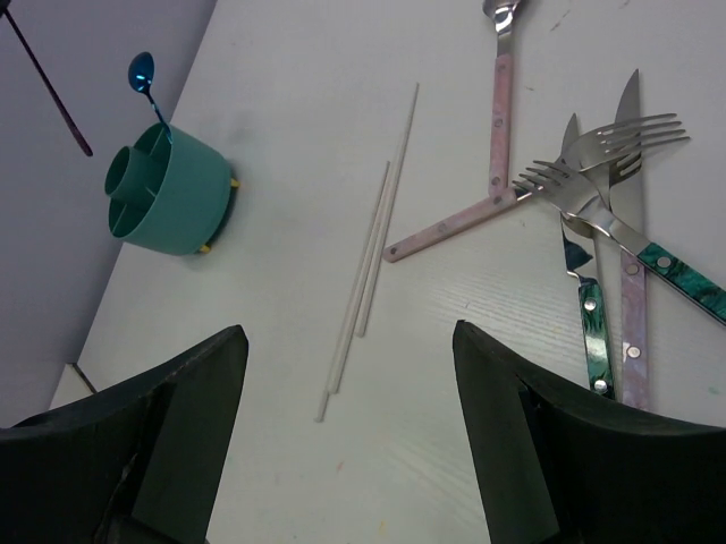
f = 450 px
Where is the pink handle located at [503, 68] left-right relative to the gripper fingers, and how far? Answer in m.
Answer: right by 0.110 meters
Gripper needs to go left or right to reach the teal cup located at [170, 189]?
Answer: left
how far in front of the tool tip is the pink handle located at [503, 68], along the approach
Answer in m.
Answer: 0.253 meters
